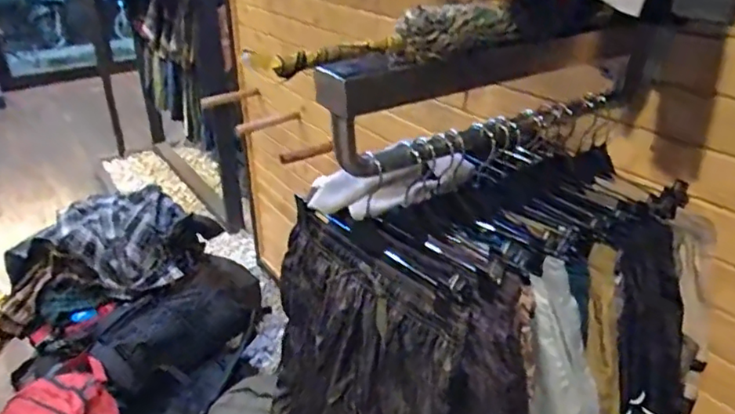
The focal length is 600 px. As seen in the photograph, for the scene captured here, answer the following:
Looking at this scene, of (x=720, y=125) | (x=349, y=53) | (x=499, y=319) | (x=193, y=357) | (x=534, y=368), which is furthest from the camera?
(x=193, y=357)

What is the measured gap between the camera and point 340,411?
0.768m

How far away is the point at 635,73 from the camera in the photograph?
84.2 centimetres

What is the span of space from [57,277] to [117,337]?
34.5 cm

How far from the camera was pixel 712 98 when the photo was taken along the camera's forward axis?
2.587 ft

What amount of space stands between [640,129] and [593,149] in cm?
7.3

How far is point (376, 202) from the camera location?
0.716 m

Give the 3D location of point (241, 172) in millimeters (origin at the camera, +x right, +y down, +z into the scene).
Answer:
(-506, -137, 2398)

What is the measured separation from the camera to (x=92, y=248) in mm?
1814

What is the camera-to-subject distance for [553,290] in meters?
0.663

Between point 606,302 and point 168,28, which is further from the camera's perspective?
point 168,28

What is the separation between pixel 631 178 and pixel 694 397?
13.35 inches

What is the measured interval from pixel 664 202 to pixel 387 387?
0.442 metres

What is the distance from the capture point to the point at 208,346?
1.678 metres

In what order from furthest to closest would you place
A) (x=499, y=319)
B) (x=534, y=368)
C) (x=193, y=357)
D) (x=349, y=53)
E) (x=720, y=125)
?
(x=193, y=357), (x=720, y=125), (x=534, y=368), (x=499, y=319), (x=349, y=53)

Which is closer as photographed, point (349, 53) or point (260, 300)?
point (349, 53)

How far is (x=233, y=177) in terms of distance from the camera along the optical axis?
253.9cm

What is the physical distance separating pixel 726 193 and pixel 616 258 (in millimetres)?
217

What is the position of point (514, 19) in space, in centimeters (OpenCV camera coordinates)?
(16.8, -21.4, 68.3)

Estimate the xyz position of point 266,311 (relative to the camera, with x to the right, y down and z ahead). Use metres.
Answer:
(-0.350, 0.364, 2.073)

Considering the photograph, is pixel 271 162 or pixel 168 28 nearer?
pixel 271 162

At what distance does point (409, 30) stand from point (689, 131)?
46.5 centimetres

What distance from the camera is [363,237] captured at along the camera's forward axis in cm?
73.3
